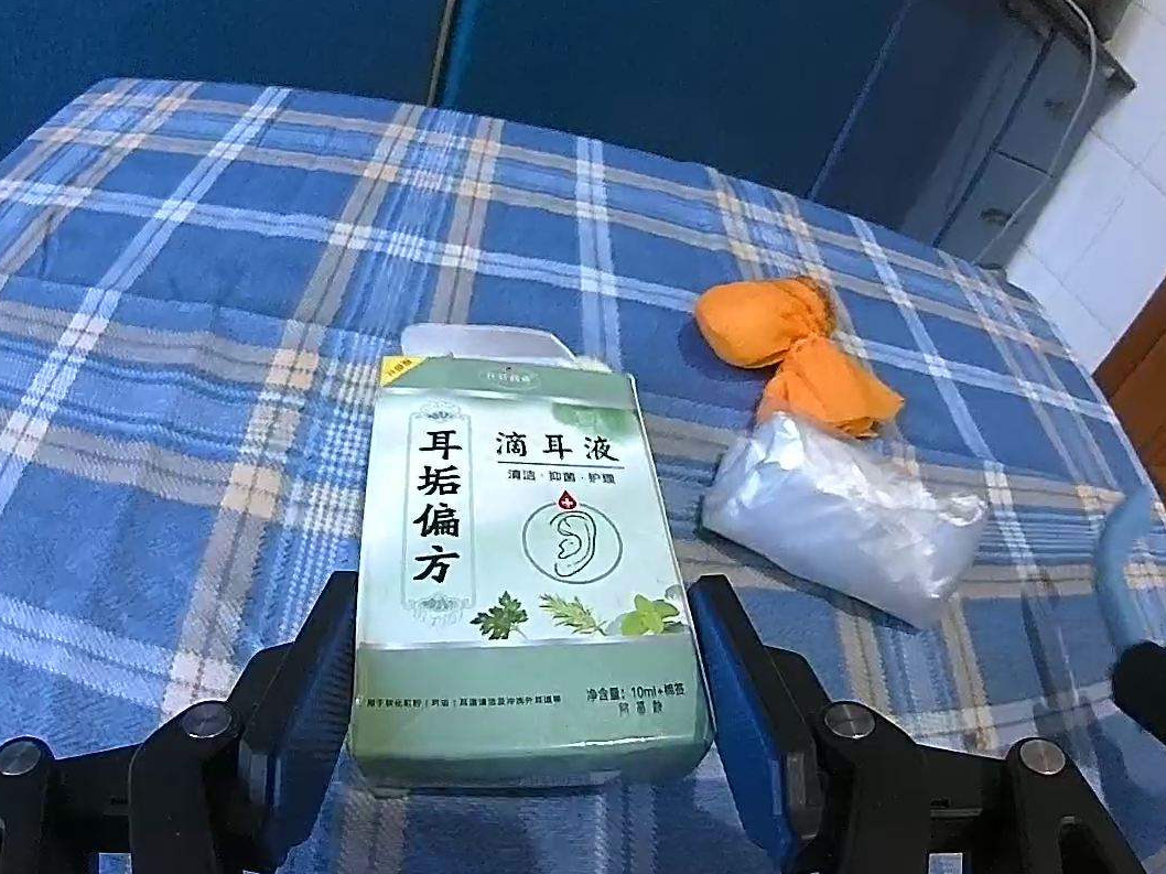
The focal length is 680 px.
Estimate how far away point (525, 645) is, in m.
0.104
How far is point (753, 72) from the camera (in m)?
0.556
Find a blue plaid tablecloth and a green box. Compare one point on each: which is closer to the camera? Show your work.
Blue plaid tablecloth: pixel (111, 430), depth ≈ 14.5 cm
Green box: pixel (525, 573), depth ≈ 11.2 cm
Depths: 11.2 < 14.5
Answer: green box
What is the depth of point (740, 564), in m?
0.162
